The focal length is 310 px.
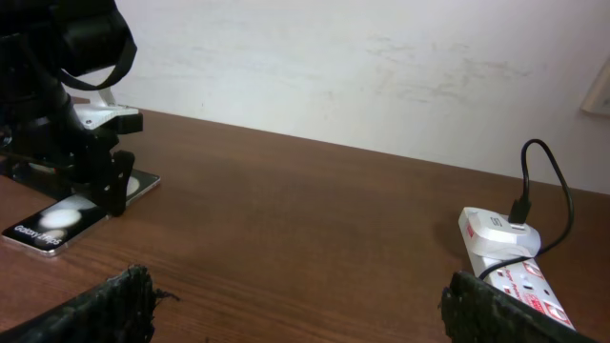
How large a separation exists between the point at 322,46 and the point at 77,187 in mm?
434

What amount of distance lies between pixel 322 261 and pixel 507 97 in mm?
444

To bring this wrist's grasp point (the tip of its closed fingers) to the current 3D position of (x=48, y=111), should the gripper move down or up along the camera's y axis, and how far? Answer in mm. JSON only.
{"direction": "up", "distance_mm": 87}

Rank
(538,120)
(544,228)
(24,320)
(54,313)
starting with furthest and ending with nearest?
(538,120), (544,228), (24,320), (54,313)

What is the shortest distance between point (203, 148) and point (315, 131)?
22.0 cm

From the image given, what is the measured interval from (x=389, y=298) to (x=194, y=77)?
552 mm

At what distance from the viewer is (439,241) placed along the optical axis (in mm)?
390

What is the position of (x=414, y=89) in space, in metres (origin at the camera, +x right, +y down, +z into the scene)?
(0.201, -0.146, 0.555)

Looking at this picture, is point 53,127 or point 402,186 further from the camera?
point 402,186

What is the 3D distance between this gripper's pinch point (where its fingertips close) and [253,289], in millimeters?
223

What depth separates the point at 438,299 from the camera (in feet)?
1.01

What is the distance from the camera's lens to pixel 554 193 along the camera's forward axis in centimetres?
54.2

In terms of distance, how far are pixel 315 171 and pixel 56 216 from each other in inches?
13.85

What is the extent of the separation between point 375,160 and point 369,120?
8.0cm

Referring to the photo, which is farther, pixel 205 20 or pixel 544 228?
pixel 205 20

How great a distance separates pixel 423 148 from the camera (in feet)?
1.96

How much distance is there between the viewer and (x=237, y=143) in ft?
1.92

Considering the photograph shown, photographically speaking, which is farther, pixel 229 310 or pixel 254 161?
pixel 254 161

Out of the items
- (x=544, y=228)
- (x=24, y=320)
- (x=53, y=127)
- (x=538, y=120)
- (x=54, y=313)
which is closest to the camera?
(x=54, y=313)

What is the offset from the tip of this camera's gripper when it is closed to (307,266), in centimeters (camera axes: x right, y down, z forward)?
(0.6, 6.8, 23.6)

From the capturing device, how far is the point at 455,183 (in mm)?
535

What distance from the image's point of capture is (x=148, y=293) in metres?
0.09

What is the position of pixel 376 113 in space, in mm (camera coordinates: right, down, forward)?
(140, -108, 589)

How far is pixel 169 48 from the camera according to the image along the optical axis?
24.35 inches

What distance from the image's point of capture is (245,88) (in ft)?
2.04

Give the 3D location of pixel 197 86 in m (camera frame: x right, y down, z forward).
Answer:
(-0.217, -0.175, 0.642)

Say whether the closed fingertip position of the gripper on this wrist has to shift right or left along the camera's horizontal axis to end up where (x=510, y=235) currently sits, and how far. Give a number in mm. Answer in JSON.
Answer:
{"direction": "right", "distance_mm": 223}
